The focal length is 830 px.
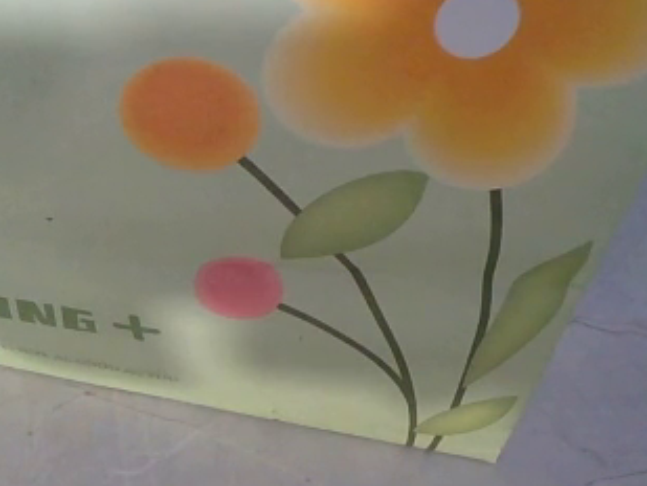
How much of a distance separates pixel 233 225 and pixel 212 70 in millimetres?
27

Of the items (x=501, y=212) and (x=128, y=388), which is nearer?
(x=501, y=212)

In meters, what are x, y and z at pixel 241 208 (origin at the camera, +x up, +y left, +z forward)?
(0.005, 0.012, 0.116)

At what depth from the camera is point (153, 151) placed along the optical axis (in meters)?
0.109

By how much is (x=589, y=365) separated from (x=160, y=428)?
0.094 meters

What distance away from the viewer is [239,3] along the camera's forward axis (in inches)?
3.59

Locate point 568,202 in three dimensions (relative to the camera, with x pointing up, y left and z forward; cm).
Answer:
(0.5, -3.2, 11.1)

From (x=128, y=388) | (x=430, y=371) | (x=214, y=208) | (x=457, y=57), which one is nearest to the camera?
(x=457, y=57)

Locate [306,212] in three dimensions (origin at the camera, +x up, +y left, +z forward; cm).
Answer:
(0.4, 0.3, 11.5)

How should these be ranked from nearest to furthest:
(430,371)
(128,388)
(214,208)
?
(214,208) < (430,371) < (128,388)

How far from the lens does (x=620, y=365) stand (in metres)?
0.184

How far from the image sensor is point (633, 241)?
8.29 inches

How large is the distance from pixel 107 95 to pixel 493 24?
0.046 meters

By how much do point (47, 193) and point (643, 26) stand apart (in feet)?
0.260

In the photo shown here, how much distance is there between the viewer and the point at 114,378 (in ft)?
0.528

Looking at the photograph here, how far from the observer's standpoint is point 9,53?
9.8 cm

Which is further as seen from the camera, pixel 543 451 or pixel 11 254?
pixel 543 451

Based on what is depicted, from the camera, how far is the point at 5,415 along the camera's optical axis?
0.160 metres

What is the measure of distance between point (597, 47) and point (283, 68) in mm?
34

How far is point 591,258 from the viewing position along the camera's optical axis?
0.119m

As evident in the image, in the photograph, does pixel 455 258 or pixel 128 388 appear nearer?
pixel 455 258

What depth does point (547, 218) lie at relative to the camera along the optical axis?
114 mm
